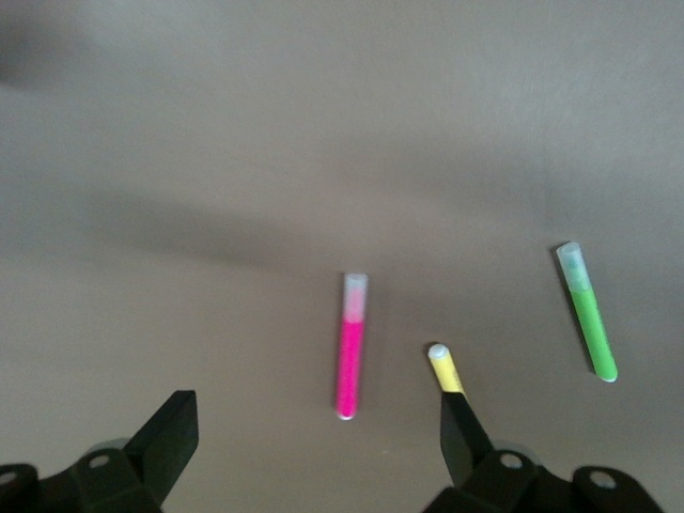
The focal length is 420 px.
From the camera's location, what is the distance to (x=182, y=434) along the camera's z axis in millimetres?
137

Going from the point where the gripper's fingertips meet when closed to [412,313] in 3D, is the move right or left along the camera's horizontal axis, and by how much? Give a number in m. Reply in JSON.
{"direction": "right", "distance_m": 0.061}

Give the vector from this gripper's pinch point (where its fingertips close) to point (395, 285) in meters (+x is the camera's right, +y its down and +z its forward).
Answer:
(0.048, -0.044, 0.141)

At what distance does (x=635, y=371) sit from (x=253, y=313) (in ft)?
1.031

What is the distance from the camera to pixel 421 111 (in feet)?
0.847

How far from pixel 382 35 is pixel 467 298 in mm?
188

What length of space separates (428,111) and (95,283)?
0.860 ft

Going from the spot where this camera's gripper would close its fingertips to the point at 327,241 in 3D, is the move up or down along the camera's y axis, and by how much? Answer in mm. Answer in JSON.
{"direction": "up", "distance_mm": 76}

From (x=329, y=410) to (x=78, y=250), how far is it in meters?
0.229

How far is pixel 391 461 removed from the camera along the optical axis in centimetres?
37.4

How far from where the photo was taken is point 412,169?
0.894ft

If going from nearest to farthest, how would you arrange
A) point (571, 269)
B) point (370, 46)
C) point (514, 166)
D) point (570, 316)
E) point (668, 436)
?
point (370, 46), point (514, 166), point (571, 269), point (570, 316), point (668, 436)

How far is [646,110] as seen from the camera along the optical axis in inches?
10.24

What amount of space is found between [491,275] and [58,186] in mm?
305

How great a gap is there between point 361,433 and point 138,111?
0.989 feet

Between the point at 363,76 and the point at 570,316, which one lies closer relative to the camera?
the point at 363,76

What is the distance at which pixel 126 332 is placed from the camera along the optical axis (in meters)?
0.317

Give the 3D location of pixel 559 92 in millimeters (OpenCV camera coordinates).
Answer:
(133, -105, 255)

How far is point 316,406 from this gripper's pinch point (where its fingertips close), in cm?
19.5

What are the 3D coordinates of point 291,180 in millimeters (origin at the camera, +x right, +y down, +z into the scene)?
(-36, -54, 274)

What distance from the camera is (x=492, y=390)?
345mm

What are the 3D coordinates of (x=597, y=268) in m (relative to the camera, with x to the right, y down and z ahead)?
(0.186, 0.006, 0.303)

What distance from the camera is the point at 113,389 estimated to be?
1.109ft

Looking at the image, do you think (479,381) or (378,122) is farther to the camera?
(479,381)

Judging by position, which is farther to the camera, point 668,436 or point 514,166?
point 668,436

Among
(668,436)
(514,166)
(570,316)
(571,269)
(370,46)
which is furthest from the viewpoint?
(668,436)

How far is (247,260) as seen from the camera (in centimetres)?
29.6
